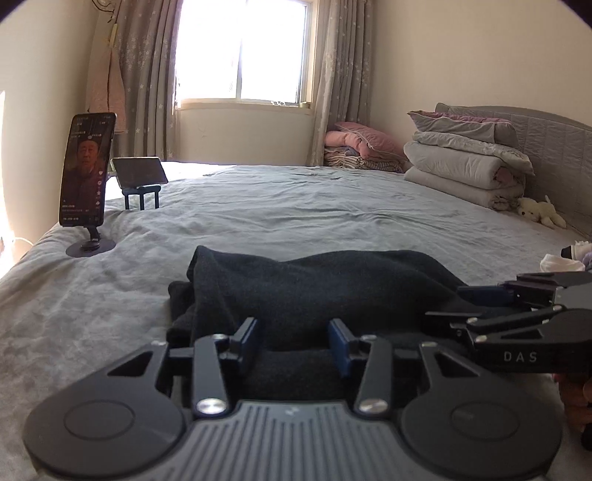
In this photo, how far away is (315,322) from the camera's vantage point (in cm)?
16.3

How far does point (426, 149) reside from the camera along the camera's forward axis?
4.202 feet

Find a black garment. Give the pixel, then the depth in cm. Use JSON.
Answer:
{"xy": [315, 288], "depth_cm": 19.5}

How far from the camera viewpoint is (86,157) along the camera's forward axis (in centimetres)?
28.5

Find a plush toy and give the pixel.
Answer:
(540, 213)

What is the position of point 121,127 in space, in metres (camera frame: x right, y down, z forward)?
(-1.240, -0.969, 1.562)

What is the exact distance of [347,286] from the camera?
19.8 centimetres

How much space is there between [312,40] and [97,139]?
270.7 cm

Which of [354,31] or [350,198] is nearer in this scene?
[350,198]

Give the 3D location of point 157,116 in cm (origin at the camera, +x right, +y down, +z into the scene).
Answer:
(-105.5, -112.7, 176.9)

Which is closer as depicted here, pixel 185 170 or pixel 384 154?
pixel 185 170

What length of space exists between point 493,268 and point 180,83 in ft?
8.15

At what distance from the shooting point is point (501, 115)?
1.22 meters

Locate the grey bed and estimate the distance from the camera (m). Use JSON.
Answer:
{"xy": [296, 214], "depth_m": 0.548}

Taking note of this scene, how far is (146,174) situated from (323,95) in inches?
87.84

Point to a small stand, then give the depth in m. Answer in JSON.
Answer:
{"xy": [142, 190], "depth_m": 0.516}

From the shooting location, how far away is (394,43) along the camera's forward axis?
6.386 ft

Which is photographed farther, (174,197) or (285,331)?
(174,197)

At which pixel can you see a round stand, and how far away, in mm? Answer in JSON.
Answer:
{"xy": [90, 246], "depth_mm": 333}

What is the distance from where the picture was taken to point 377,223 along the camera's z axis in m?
0.53

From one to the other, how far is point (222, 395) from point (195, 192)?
2.342 ft

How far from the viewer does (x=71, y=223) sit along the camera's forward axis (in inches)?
11.50
